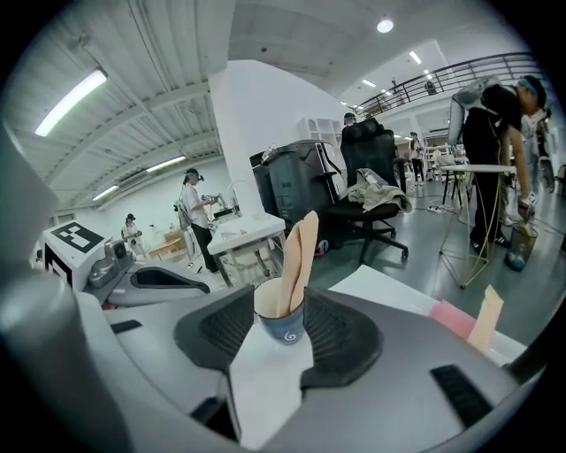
camera range to the blue cup @ (283,322) = 13.6 centimetres.
foreground pick, the point at (216,248) vs the point at (162,189) = The point at (216,248).
depth reading for the point at (173,119) = 175.4 centimetres.
distance from camera to the point at (377,148) = 91.7 centimetres.
the point at (326,185) z distance from camera = 116.1 centimetres.
Distance (the blue cup @ (283,322), the point at (162,189)) = 533.4 centimetres.
Euclidean the point at (377,148)–the point at (333,236) = 90.3 centimetres.
